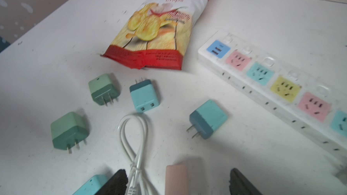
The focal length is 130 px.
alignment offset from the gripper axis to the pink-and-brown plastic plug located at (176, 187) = 0.1 centimeters to the left; 6.5 centimeters down
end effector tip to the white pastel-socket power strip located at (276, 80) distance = 21.3 centimeters
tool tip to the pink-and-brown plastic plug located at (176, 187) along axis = 3.1 centimeters
